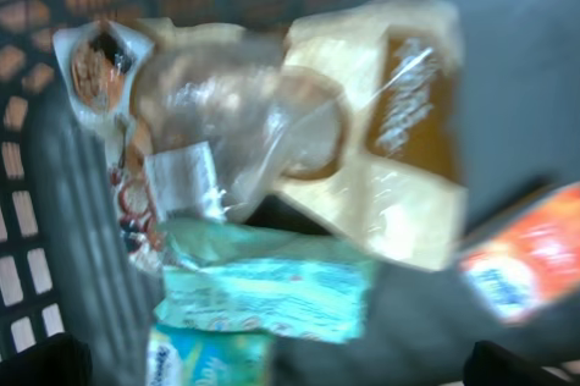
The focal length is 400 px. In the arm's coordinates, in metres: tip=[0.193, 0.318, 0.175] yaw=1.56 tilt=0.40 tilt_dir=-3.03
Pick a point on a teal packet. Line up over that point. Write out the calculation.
Teal packet: pixel (263, 285)
Spot straight below the gripper: (285, 265)
Offset right in the image ~ -0.013 m
Offset up in the image ~ -0.012 m
Image right, in the arm's axes = (cos(yaw), sin(yaw)) = (cos(1.56), sin(1.56)) = (0.011, 1.000)
Image up, in the arm's axes = (-sin(yaw), cos(yaw)) = (-1.000, 0.011)
Move = offset right * image right + offset up * image up = -0.013 * (0.011, 1.000) + (-0.012) * (-1.000, 0.011) = (0.012, -0.013) m
Target = tip + move = (0.193, 0.318) + (0.012, -0.013) = (0.205, 0.305) m
Distance to move = sqrt(0.012**2 + (-0.013)**2) = 0.018 m
Lined up before moving (within 0.02 m)? 0.018 < 0.02, so yes
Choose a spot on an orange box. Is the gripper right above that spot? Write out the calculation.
Orange box: pixel (548, 247)
Spot straight below the gripper: (285, 265)
Offset right in the image ~ 0.149 m
Offset up in the image ~ 0.011 m
Image right, in the arm's axes = (cos(yaw), sin(yaw)) = (cos(1.56), sin(1.56)) = (0.011, 1.000)
Image up, in the arm's axes = (-sin(yaw), cos(yaw)) = (-1.000, 0.011)
Move = offset right * image right + offset up * image up = 0.149 * (0.011, 1.000) + 0.011 * (-1.000, 0.011) = (-0.009, 0.149) m
Target = tip + move = (0.193, 0.318) + (-0.009, 0.149) = (0.184, 0.467) m
Distance to move = sqrt((-0.009)**2 + 0.149**2) = 0.149 m
Lined up (within 0.02 m)? 0.149 >= 0.02, so no
